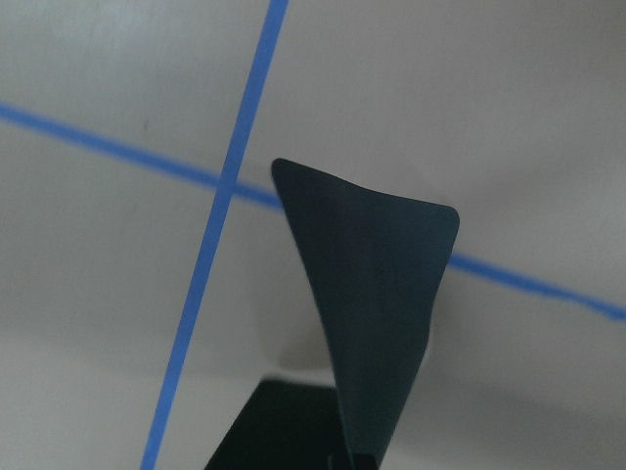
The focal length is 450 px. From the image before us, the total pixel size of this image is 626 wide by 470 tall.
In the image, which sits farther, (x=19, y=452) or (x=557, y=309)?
(x=19, y=452)

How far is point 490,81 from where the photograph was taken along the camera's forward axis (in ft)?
0.86

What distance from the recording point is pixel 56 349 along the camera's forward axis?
30.9cm

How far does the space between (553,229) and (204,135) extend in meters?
0.22

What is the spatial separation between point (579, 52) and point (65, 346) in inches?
14.66

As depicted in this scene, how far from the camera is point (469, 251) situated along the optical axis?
0.28 meters

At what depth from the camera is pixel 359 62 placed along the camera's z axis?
262mm

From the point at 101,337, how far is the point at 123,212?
8.8cm

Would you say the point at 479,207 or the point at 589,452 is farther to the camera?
the point at 589,452

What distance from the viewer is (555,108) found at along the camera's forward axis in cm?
26.3

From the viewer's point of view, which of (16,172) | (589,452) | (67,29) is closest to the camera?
(67,29)

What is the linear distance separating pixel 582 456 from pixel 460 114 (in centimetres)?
25.0

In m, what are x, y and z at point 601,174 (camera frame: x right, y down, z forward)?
(0.172, -0.035, 0.269)

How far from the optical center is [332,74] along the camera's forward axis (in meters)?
0.27

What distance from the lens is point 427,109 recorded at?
10.49 inches

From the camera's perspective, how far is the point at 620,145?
0.27 m

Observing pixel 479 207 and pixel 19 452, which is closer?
pixel 479 207

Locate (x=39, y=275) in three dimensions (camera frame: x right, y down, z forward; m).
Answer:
(-0.181, 0.028, 0.298)

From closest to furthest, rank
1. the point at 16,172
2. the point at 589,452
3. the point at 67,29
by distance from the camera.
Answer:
1. the point at 67,29
2. the point at 16,172
3. the point at 589,452

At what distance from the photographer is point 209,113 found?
272mm

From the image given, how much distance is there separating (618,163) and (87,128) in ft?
1.05

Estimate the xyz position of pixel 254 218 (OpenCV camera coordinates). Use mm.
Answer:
(-37, -9, 285)

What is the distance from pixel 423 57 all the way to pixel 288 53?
0.256 feet
